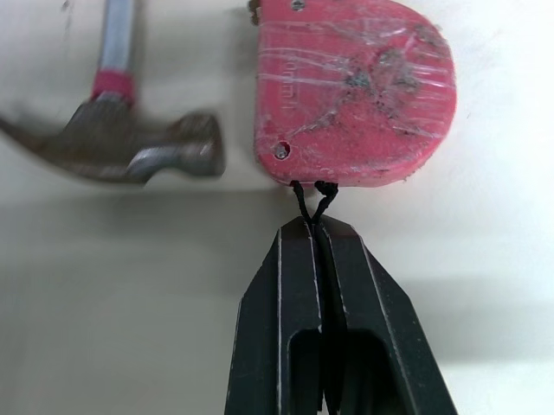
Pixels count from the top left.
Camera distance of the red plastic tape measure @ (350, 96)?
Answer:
Roughly 0.086m from the viewpoint.
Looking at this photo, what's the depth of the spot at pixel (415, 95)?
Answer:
It's about 0.087m away.
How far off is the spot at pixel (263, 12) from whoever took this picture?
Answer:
0.091m.
